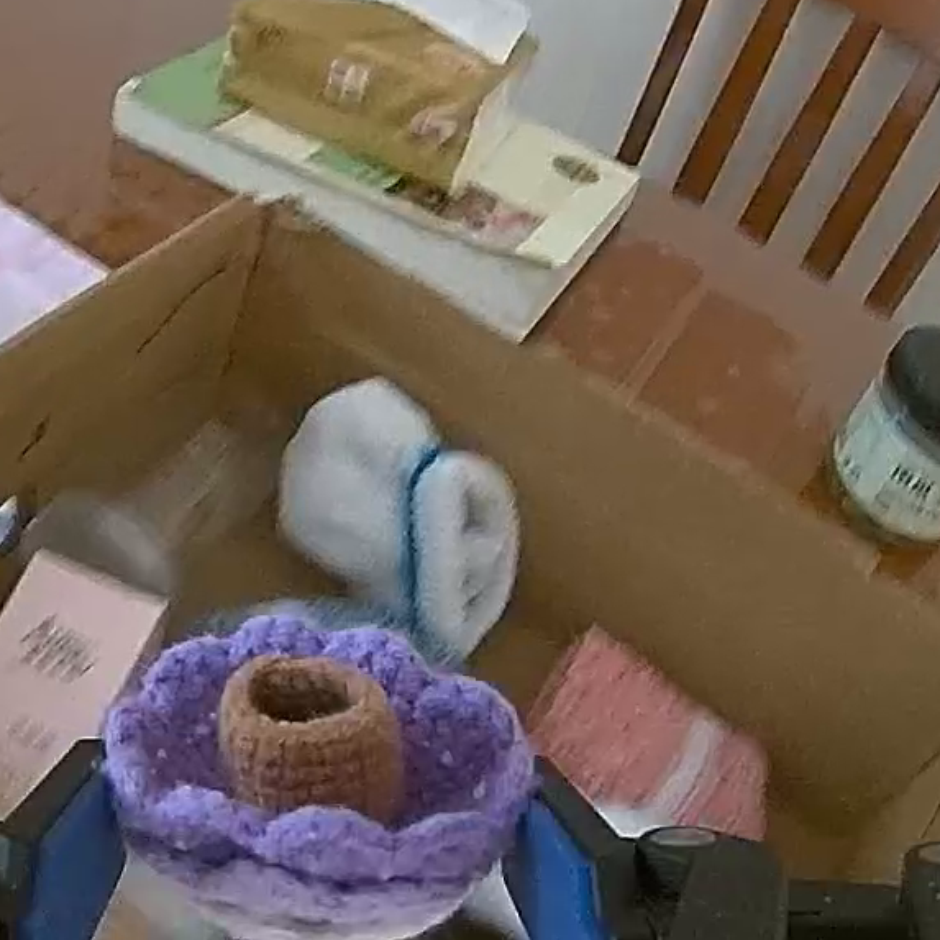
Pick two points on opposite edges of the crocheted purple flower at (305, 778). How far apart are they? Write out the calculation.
True size ≈ 4.2 cm
Endpoints: (140, 685), (480, 877)
Size in the image = √((480 - 140)² + (877 - 685)²) = 390 px
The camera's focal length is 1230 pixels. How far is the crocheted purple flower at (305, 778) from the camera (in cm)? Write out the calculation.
Distance = focal length × true size / size in the image = 1230 × 4.2 / 390 = 13.2 cm
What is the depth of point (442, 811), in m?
0.129
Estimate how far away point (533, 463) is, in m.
0.391
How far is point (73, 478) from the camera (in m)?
0.393
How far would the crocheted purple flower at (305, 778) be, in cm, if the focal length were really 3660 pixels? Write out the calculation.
Distance = focal length × true size / size in the image = 3660 × 4.2 / 390 = 39.4 cm
